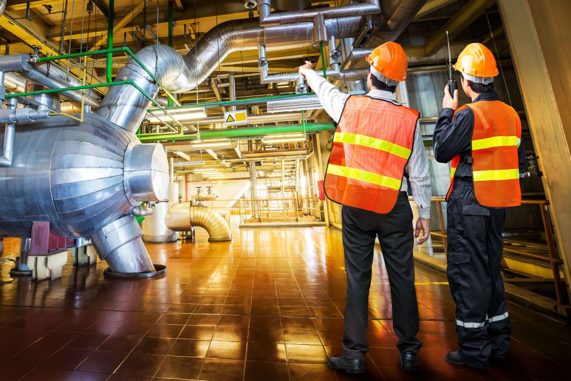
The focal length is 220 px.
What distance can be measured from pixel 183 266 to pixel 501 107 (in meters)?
4.95

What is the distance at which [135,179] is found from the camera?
3.41 m

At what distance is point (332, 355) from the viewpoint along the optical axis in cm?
170

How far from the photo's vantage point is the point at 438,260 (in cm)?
388

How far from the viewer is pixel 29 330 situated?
2.12 m

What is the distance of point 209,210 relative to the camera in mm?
6867

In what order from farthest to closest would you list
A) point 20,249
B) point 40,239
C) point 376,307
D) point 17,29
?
1. point 17,29
2. point 20,249
3. point 40,239
4. point 376,307

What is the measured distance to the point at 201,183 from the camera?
70.9 ft

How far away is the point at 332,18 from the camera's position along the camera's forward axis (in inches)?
144

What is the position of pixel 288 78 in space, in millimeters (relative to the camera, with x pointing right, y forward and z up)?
(59, 4246, 2155)

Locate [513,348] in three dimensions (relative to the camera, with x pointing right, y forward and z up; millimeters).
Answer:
(1751, 1697, -1213)

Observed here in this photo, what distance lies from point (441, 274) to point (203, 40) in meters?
5.99

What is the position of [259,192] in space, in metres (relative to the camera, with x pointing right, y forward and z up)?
(-2.87, 23.94, -0.18)

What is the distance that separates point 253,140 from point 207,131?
267 inches

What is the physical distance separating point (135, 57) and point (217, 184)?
19357mm

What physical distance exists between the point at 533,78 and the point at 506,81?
656 cm

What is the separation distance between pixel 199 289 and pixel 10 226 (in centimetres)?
293

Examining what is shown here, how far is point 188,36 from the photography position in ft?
20.1

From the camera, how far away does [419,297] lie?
106 inches

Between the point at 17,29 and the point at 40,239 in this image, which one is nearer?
the point at 40,239

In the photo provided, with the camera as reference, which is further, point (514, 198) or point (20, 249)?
point (20, 249)

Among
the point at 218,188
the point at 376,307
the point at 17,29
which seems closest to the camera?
the point at 376,307
